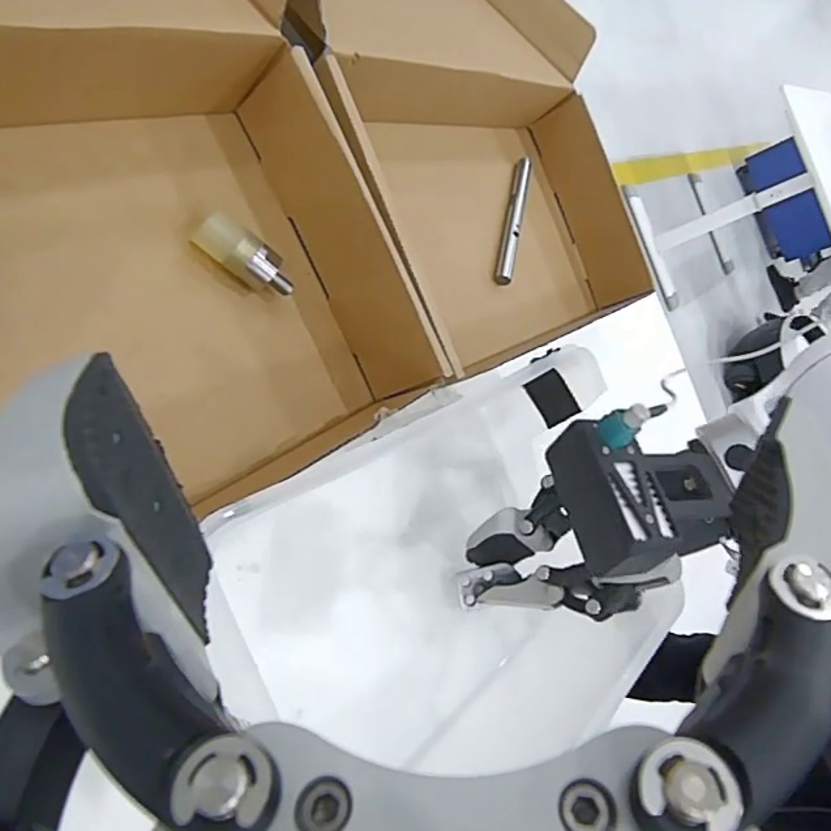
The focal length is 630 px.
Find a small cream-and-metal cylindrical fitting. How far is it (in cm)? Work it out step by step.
Location: (236, 248)
Endpoints: (201, 223), (292, 291)
Span in the image = √((292 − 201)² + (291 − 223)²) = 114 px
Physical span ≈ 6.1 cm
Distance from the camera = focal length × physical span / span in the image = 630 × 6.1 / 114 = 33.7 cm
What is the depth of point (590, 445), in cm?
27.1
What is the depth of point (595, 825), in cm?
5.6
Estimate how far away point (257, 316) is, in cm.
35.8
